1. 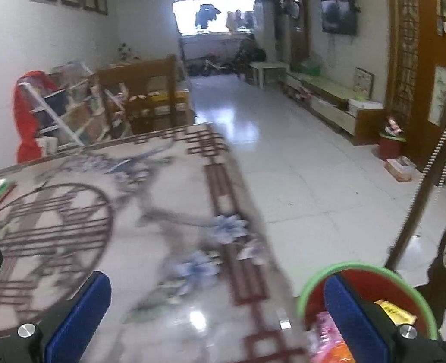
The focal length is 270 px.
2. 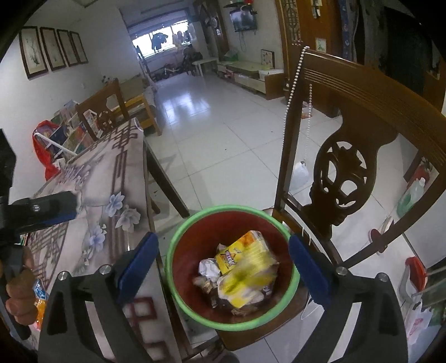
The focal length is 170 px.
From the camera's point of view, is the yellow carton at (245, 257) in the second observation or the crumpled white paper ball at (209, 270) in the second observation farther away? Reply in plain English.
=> Looks like the crumpled white paper ball.
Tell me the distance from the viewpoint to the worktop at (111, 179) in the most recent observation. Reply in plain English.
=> 0.386 meters from the camera.
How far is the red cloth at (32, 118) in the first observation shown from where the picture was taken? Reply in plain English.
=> 1.012 meters.
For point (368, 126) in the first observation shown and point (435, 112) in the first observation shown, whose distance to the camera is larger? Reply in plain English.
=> Looks like point (368, 126) in the first observation shown.
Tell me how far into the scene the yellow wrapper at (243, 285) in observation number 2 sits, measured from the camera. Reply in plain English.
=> I'd estimate 0.292 meters.
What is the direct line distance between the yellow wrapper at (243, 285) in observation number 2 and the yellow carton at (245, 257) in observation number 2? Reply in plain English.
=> Estimated: 0.059 meters.
